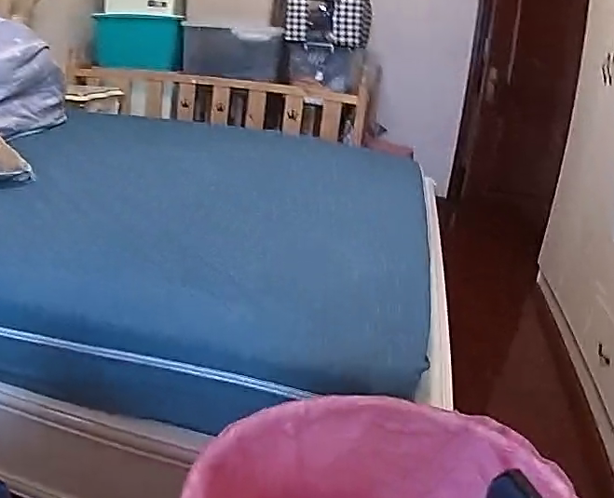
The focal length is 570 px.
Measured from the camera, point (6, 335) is 76.8 centimeters away.
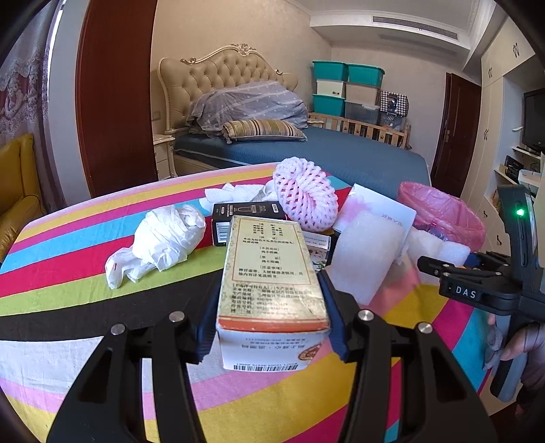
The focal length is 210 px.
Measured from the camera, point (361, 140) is 177.7 centimeters away.
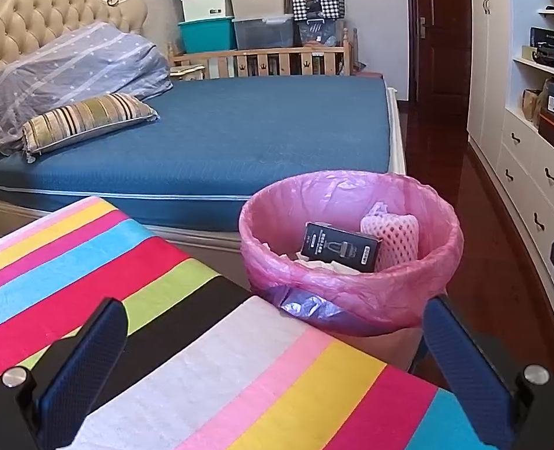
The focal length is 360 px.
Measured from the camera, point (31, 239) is 39.7 centimeters away.
